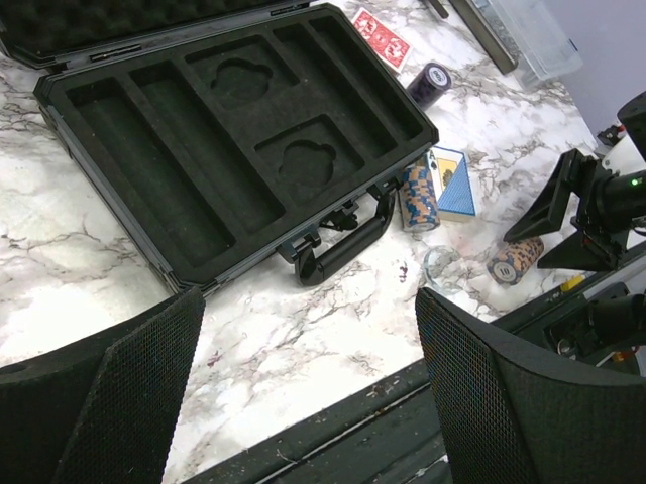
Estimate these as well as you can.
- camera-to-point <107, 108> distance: 32.9 centimeters
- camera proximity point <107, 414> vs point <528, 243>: point <107, 414>
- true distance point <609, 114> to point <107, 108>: 79.7 centimeters
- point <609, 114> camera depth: 70.3 centimeters
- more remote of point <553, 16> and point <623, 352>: point <553, 16>
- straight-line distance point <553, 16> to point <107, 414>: 93.0 centimeters
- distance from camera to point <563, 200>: 43.2 centimeters
